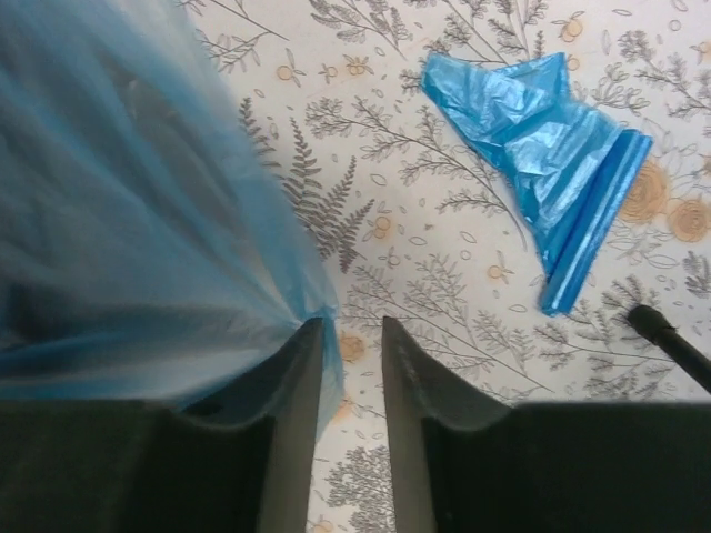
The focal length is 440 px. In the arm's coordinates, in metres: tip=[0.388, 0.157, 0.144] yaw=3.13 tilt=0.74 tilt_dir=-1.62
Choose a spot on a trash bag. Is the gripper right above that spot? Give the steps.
Trash bag: pixel (571, 163)
Where the gripper would land: (348, 275)
Error right in the image ≈ 0.132 m
Error up in the image ≈ 0.069 m
Image right, in the arm's axes = (cos(yaw), sin(yaw)) = (cos(3.13), sin(3.13)) = (-1.000, 0.012)
Image up, in the arm's axes = (-sin(yaw), cos(yaw)) = (-0.012, -1.000)
Move = error right × image right + error up × image up = 0.132 × (-1.000, 0.012) + 0.069 × (-0.012, -1.000) = (-0.133, -0.067) m
Goal = tip + move = (0.388, 0.157) + (-0.133, -0.067) = (0.255, 0.090) m
Distance to move = √((-0.133)² + (-0.067)²) = 0.149 m
Lined up (within 0.02 m)? 0.149 ≥ 0.02, so no
